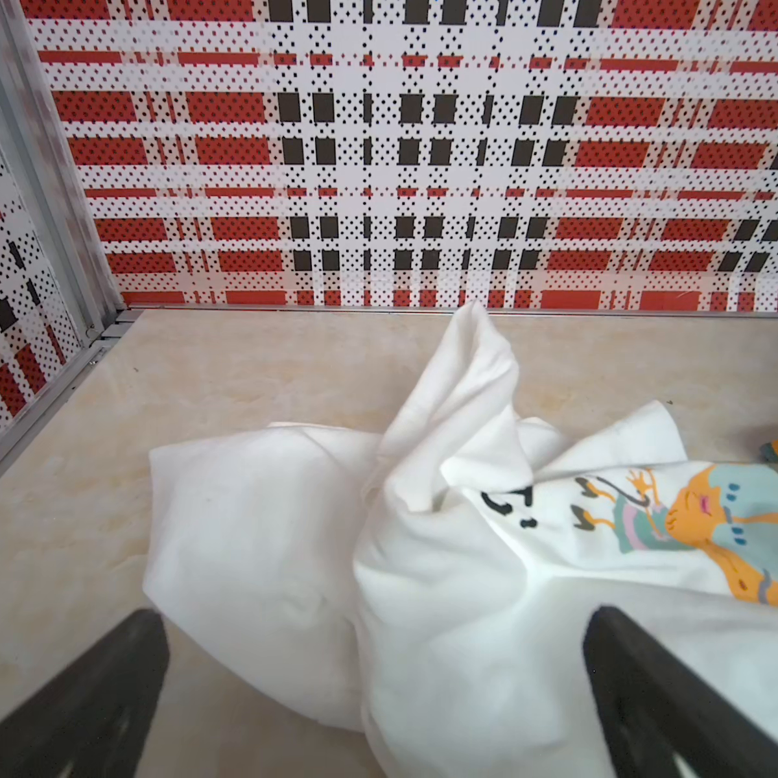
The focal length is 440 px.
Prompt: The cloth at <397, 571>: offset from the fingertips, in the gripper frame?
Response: Right 9 millimeters; down 23 millimeters; forward 36 millimeters.

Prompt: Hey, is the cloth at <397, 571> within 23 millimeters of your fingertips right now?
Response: Nope.

